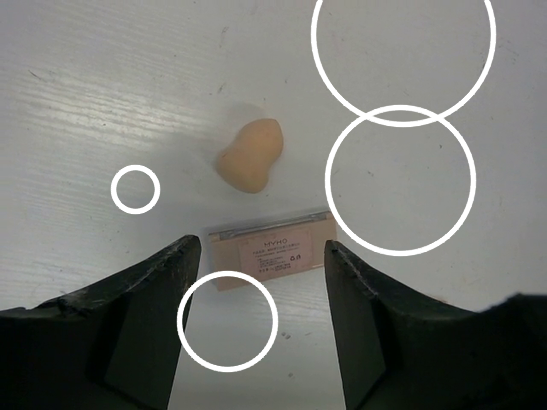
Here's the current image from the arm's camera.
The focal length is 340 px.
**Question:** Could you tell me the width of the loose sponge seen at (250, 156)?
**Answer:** approximately 3.4 centimeters

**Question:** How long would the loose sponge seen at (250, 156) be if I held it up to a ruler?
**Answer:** approximately 5.5 centimeters

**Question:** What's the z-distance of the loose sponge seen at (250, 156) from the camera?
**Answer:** approximately 23.0 centimeters

